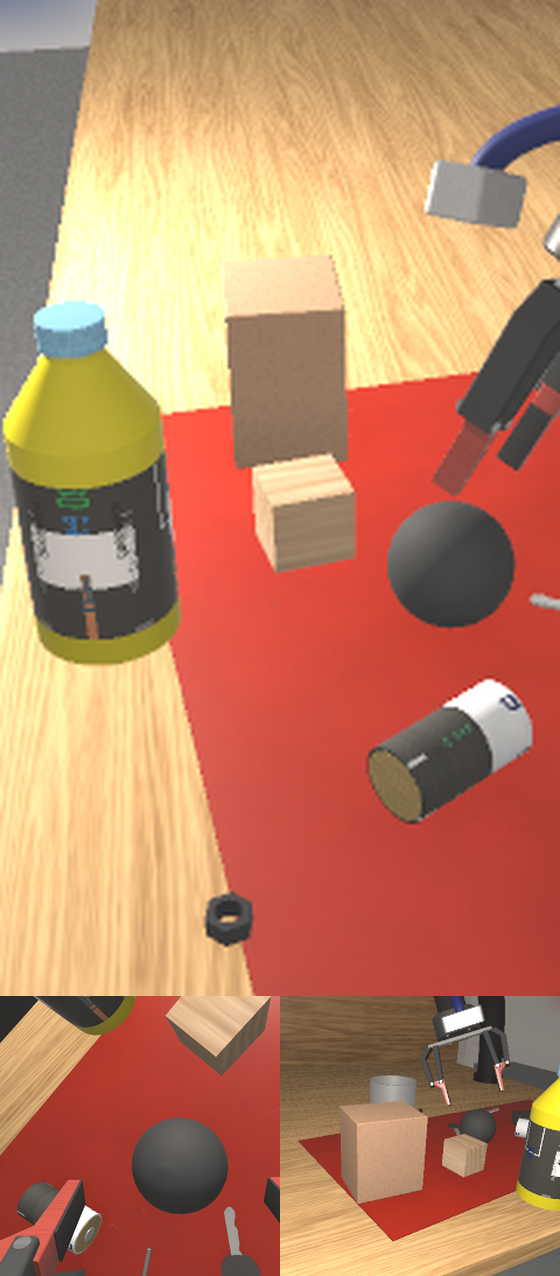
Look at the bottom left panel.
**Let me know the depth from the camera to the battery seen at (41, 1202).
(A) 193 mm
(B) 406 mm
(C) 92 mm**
A

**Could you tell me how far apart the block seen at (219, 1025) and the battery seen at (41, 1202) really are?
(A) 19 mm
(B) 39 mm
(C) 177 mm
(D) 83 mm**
C

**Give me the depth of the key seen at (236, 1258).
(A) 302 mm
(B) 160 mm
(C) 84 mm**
B

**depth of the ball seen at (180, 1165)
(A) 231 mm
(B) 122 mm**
B

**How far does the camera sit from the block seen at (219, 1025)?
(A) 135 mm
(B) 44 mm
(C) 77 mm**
A

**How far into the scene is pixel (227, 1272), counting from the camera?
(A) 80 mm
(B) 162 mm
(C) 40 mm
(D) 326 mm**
B

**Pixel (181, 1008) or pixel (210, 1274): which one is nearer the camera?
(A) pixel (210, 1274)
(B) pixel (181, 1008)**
B

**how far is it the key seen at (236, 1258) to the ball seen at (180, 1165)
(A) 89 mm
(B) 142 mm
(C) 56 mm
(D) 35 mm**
A

